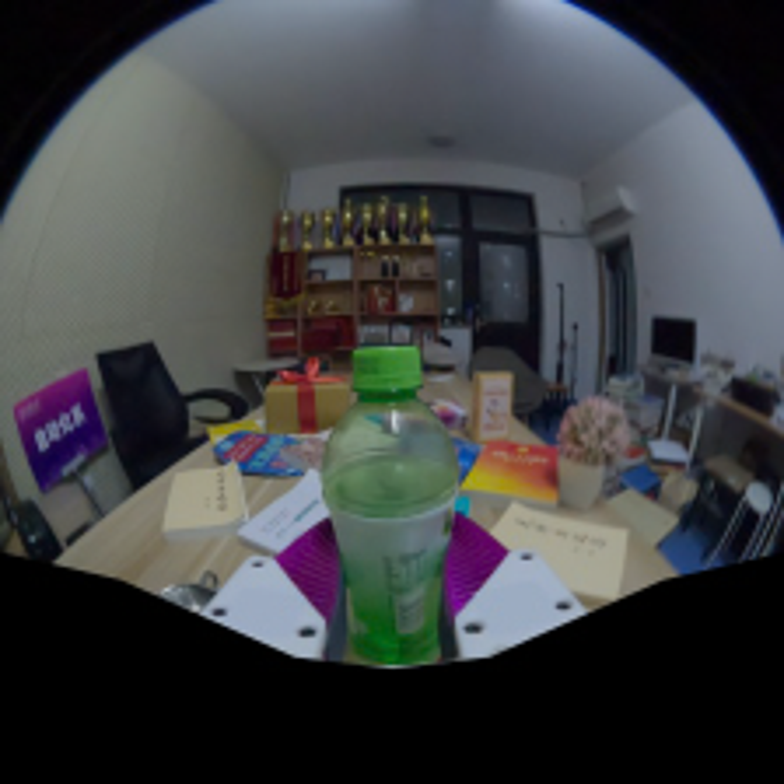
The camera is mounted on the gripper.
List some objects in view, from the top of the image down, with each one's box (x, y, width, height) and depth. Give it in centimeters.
black office chair: [98, 343, 150, 147]; 105.1 cm
black office chair: [469, 346, 81, 74]; 246.0 cm
beige box: [469, 371, 45, 70]; 66.0 cm
gold gift box: [266, 382, 84, 52]; 67.1 cm
red orange book: [462, 441, 98, 67]; 47.6 cm
beige book: [161, 462, 87, 77]; 36.1 cm
white book: [238, 469, 91, 84]; 37.8 cm
beige book: [490, 504, 136, 98]; 24.9 cm

